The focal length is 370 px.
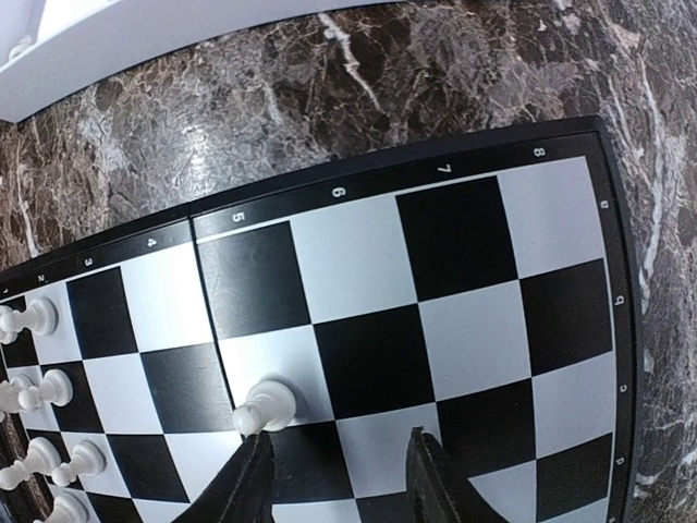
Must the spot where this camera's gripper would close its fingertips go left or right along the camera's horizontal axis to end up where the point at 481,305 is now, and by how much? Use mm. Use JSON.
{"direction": "right", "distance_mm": 42}

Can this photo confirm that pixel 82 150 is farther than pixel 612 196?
Yes

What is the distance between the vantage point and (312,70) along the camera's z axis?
123mm

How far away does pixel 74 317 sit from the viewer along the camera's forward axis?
12.0 cm

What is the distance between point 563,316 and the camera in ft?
0.330

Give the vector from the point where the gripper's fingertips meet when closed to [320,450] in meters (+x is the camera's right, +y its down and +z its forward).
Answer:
(-0.006, 0.009, 0.016)

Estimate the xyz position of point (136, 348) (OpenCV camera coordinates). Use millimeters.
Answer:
(-71, 30, 117)

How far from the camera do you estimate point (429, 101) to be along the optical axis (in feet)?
0.391

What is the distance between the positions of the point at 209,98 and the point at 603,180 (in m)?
0.143

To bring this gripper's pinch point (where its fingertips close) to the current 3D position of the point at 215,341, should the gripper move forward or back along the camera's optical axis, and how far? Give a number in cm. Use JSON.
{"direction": "forward", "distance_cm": 1.9}

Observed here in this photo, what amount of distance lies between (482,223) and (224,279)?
7.9 cm

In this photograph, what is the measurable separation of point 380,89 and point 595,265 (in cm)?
9.3

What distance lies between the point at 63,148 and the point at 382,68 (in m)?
0.147

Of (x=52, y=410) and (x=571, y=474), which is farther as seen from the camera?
(x=52, y=410)

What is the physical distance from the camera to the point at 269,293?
0.111 metres

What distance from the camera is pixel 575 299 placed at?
0.328 feet

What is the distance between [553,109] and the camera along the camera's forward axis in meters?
0.114

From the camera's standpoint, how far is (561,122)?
0.100 m

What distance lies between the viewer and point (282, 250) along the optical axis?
0.110m

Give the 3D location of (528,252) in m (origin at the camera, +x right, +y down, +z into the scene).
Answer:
(0.057, -0.003, 0.101)

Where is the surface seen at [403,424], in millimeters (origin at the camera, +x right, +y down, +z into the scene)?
(20, 50, 107)

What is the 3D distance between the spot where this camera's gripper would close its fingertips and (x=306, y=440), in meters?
0.021

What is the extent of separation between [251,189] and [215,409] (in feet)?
0.239

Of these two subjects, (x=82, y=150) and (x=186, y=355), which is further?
(x=82, y=150)

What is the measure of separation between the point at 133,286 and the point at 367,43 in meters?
0.121
